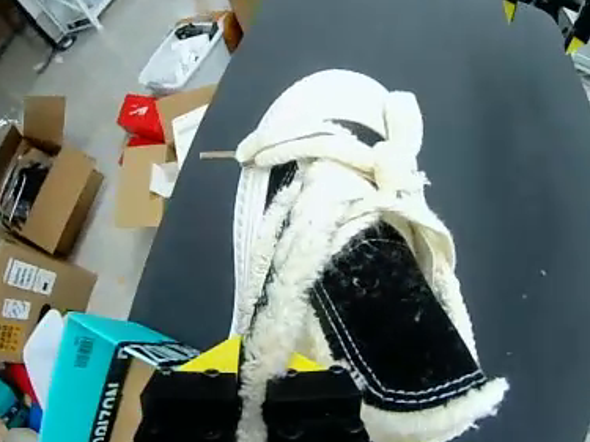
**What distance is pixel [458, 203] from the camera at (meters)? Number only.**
0.399

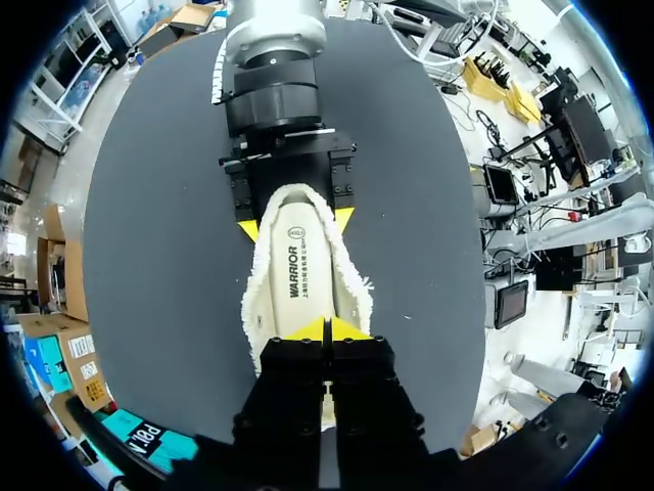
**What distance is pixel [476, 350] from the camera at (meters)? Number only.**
0.247

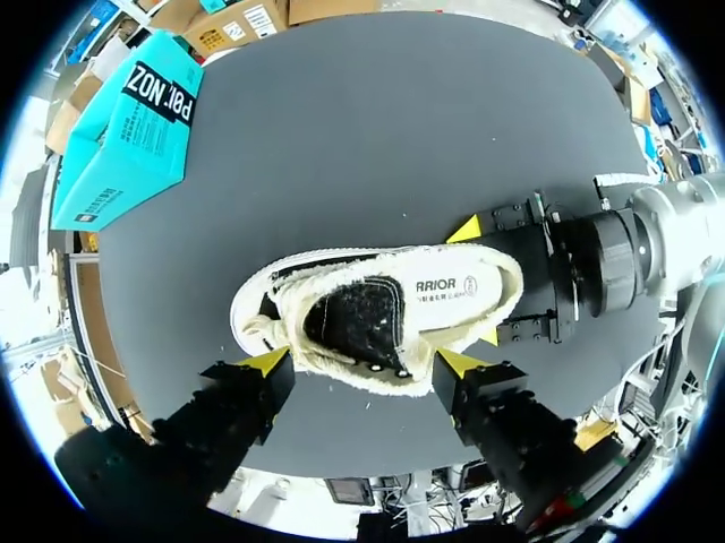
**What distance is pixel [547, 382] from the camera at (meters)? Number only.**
0.216

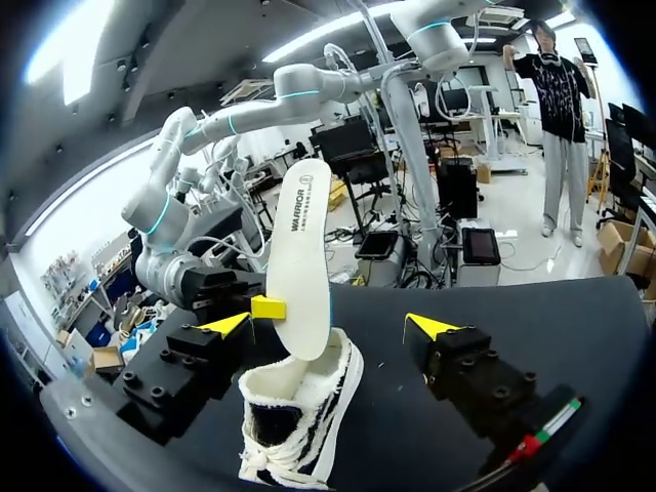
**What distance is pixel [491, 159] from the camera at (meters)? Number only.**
2.561

